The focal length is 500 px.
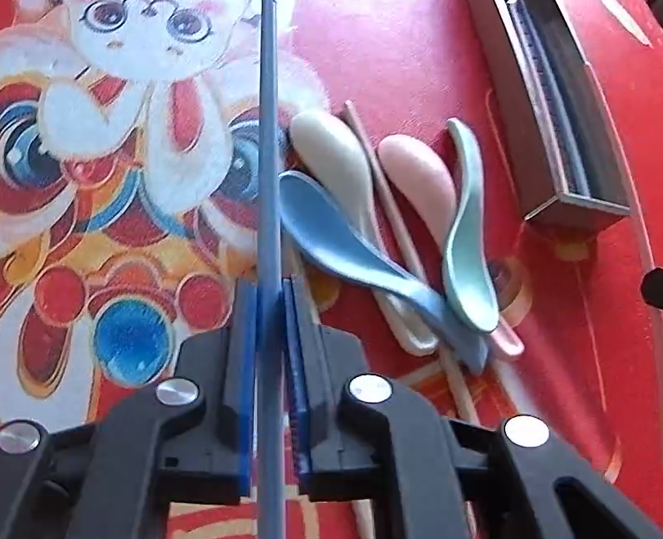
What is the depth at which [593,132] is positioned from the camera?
0.358 m

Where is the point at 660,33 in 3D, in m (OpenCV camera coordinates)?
(0.520, -0.321, 0.589)

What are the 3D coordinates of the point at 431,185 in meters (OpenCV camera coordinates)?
(0.056, -0.046, 0.277)

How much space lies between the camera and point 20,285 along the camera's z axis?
0.195 meters

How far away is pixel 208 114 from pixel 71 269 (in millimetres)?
114

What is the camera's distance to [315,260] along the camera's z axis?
9.31 inches

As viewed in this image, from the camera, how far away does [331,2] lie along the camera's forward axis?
1.077 ft

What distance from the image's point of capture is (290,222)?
0.235 metres

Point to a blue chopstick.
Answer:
[269, 103]

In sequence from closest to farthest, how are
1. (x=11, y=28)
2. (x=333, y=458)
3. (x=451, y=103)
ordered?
(x=333, y=458)
(x=11, y=28)
(x=451, y=103)

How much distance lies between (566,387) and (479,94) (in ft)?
0.712

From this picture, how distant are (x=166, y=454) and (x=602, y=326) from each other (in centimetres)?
32.9

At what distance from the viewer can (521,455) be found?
69 mm

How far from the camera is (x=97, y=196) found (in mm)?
222

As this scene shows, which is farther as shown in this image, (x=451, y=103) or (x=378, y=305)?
(x=451, y=103)

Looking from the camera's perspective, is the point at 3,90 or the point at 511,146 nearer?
the point at 3,90

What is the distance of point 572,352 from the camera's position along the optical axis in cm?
30.1

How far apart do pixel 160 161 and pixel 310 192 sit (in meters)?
0.078
